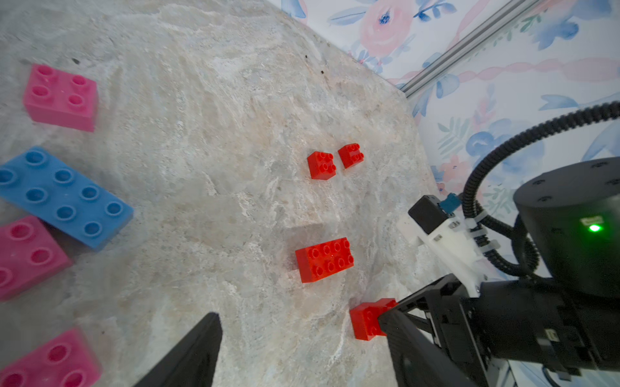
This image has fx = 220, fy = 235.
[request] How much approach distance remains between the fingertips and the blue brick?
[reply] about 5.9cm
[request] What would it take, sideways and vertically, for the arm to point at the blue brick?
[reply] left by 15.2cm, up by 2.6cm
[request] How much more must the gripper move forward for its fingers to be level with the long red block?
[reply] about 11.1cm
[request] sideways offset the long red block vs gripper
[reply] right by 2.0cm
